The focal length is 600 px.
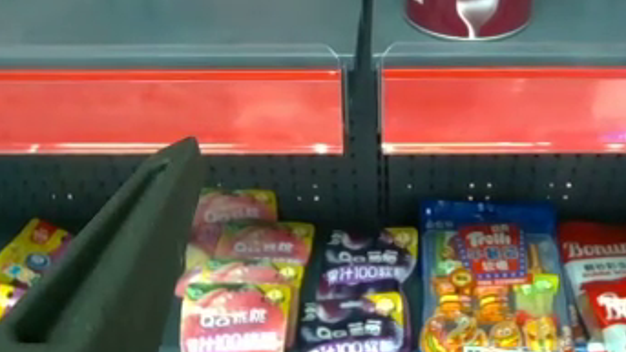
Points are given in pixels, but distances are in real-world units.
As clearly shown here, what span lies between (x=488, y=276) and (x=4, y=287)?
0.552m

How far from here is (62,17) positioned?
32.9cm

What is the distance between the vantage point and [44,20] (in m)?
0.327

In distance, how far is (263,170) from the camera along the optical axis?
0.715 meters

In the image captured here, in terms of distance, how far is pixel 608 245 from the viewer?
65.5 centimetres

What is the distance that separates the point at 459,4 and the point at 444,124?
56 mm

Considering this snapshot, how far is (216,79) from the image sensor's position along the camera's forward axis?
277mm

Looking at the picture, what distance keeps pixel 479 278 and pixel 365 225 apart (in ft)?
0.561

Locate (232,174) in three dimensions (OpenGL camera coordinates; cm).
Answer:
(-9.2, 0.1, -72.6)

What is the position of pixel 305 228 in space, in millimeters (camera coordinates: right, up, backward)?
(-6, -65, -715)

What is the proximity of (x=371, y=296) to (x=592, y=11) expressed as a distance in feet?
1.401

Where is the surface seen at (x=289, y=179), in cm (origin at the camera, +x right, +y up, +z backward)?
(-2.5, -0.5, -71.9)

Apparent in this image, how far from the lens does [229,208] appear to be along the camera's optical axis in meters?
0.750

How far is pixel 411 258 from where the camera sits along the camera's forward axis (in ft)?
2.176

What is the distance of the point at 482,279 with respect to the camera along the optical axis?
24.41 inches

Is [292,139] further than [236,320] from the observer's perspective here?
No

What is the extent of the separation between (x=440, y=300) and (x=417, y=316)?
0.110 ft

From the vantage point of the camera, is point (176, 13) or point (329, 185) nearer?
point (176, 13)

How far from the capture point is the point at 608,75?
24.7cm

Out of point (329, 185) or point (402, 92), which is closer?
point (402, 92)

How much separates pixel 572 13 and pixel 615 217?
1.645 ft
